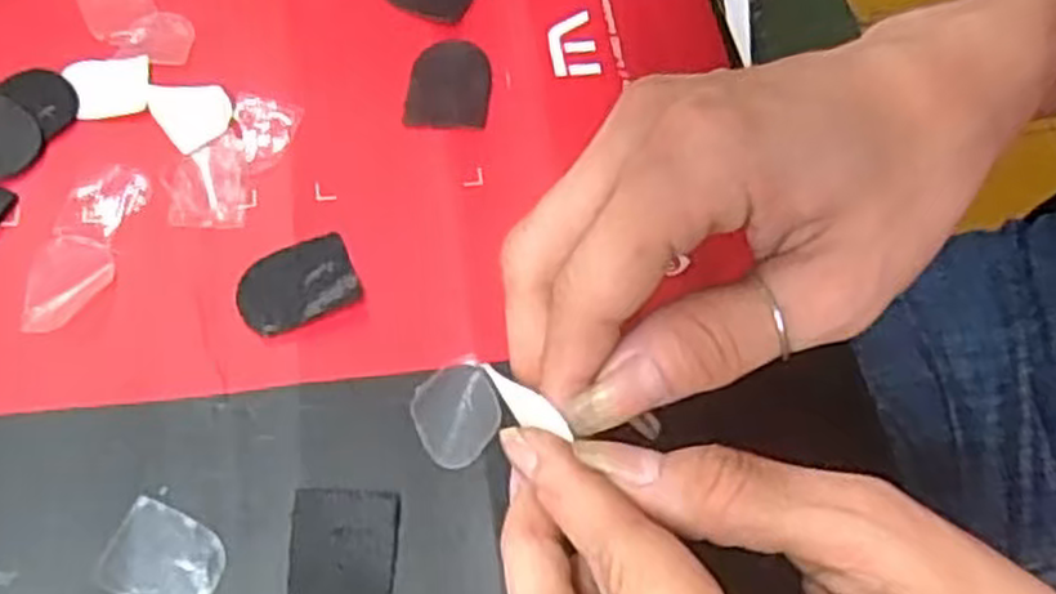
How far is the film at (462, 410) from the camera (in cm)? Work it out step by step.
Edge pixels: (439, 369), (475, 461)
True size: about 2.7 cm
Size in the image = sqrt((475 - 439)^2 + (461 - 369)^2) = 99 px
Focal length: about 960 px
Depth = focal length * true size / size in the image = 960 * 2.7 / 99 = 26.2 cm
